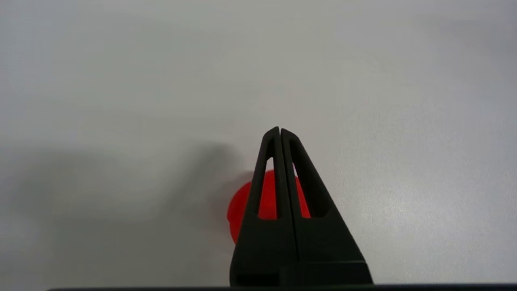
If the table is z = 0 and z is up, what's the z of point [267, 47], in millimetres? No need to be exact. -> 0 mm.
